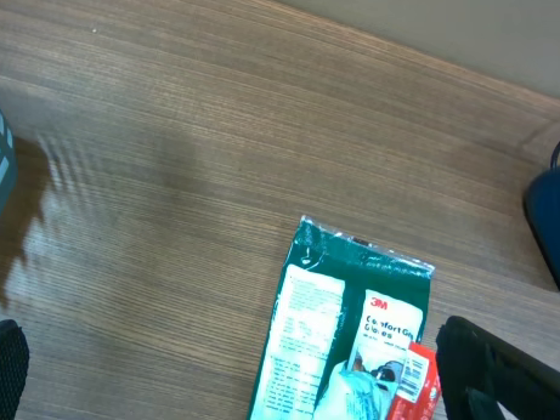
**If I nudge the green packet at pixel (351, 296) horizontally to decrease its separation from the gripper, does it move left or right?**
left

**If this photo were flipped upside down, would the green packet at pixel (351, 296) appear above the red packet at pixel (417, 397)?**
no

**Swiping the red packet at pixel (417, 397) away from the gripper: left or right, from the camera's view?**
right

